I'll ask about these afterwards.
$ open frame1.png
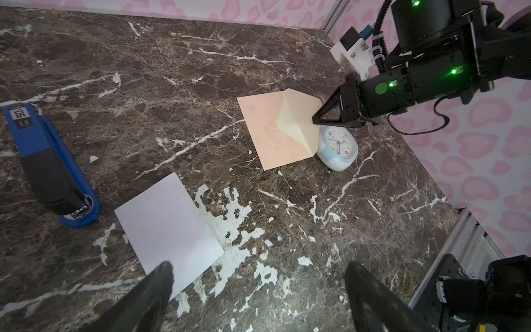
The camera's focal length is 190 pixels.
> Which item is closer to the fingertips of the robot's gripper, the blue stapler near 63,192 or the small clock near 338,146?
blue stapler
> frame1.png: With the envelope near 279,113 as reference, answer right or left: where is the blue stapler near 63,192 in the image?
left
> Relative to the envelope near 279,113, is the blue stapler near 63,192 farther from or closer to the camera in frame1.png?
closer
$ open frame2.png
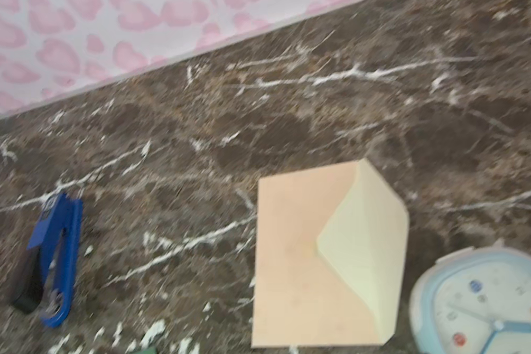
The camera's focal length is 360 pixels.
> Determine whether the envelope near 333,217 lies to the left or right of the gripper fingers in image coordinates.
right
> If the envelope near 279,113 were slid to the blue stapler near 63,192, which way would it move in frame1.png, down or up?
down
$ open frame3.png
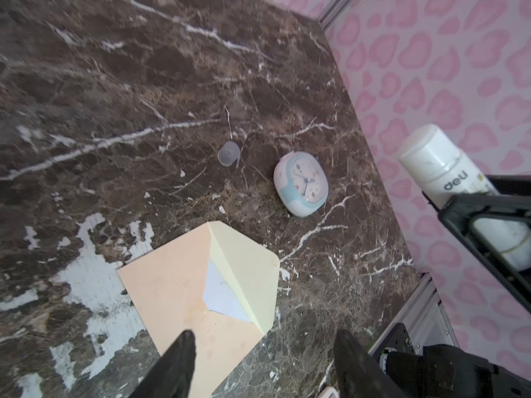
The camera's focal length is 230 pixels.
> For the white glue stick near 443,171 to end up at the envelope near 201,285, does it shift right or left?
left
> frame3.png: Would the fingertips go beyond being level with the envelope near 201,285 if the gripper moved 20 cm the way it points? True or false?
true
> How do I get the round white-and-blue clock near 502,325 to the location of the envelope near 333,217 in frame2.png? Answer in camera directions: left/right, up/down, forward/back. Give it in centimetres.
9.0 to the left; 4.5 up; 11.6 forward
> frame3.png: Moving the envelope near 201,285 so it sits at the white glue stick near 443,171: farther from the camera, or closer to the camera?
closer
